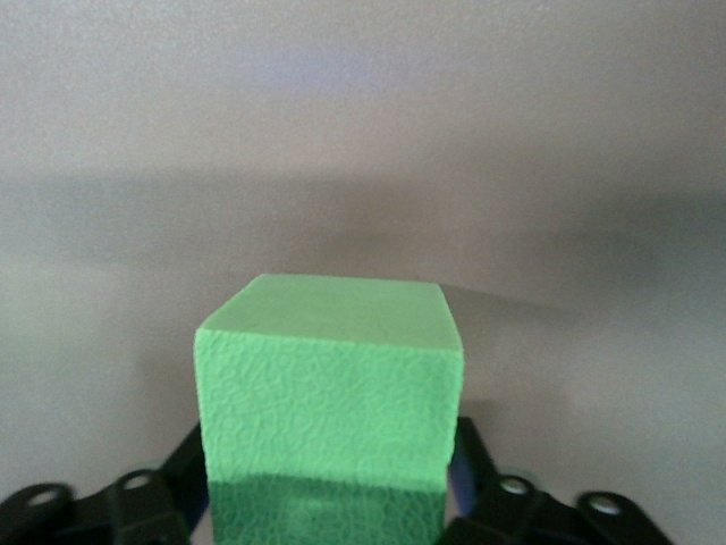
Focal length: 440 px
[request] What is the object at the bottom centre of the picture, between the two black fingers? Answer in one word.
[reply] Block
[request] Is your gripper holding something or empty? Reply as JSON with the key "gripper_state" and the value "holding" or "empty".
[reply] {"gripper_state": "holding"}
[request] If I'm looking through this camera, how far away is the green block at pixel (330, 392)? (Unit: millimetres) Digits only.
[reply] 99
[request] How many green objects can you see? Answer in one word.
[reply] One
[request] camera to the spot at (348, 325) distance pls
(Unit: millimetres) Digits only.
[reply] 106
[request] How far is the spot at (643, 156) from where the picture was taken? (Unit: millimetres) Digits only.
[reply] 128
